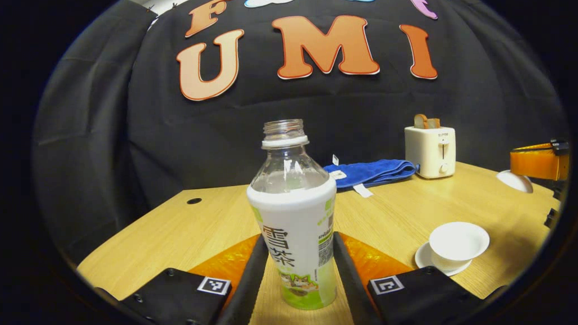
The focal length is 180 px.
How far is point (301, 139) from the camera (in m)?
0.104
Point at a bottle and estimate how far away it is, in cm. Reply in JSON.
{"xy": [292, 187], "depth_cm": 9.4}
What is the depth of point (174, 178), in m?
0.650
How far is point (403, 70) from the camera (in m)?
0.526
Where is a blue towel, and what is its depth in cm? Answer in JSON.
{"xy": [380, 172], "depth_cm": 51.5}
